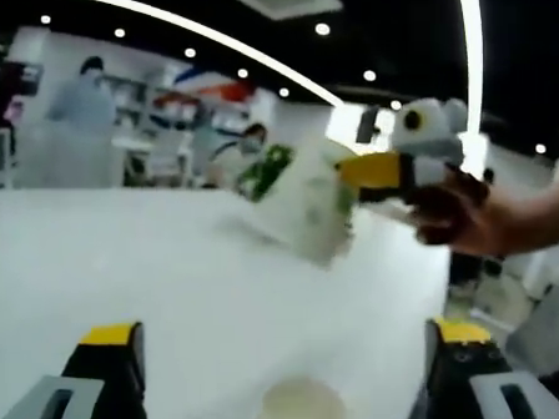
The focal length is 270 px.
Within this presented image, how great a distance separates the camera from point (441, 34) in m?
2.22

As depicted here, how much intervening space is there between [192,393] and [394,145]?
14.85 inches

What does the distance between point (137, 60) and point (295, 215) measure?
539.8 centimetres

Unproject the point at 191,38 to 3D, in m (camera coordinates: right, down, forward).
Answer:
(-1.751, -3.423, 4.289)

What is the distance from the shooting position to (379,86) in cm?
459.9

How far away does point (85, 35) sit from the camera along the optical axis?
2.95 m

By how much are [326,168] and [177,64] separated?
18.594ft

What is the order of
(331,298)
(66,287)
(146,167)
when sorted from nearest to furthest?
(66,287) → (331,298) → (146,167)

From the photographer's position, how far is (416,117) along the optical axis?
23.9 centimetres

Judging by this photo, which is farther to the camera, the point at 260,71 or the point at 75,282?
the point at 260,71

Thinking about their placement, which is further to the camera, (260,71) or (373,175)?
(260,71)

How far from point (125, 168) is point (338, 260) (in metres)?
2.52

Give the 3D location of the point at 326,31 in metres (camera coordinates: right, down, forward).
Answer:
(0.547, -2.079, 2.574)

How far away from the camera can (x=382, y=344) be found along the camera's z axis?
1.440 feet

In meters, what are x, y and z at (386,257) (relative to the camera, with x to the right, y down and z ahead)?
(0.423, 0.190, 0.984)

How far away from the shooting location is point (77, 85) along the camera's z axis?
1.53 metres

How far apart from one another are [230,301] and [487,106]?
200.43 inches

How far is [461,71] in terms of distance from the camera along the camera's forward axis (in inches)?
110.98

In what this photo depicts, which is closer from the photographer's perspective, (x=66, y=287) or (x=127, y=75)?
(x=66, y=287)

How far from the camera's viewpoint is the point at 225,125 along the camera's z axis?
5718mm

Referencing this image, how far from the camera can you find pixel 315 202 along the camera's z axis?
0.569ft

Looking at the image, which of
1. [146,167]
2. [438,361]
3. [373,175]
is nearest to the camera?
[438,361]

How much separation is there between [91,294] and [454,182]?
532mm
